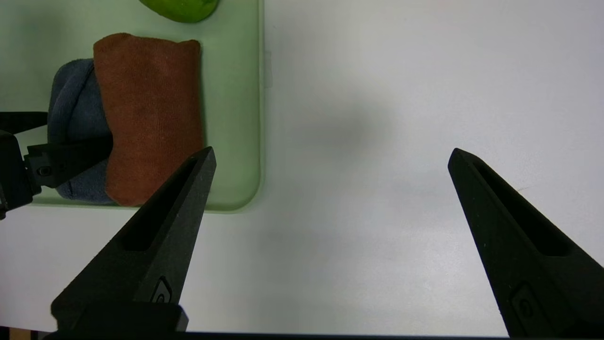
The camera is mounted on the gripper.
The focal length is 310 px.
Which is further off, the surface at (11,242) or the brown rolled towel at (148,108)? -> The surface at (11,242)
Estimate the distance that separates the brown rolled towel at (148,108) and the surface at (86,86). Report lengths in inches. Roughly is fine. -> Approximately 3 in
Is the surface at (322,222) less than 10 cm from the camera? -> No
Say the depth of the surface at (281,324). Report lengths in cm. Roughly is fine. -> Approximately 28 cm
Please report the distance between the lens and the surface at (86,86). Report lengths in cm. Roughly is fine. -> Approximately 27 cm
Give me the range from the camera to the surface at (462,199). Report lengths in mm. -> Approximately 118 mm
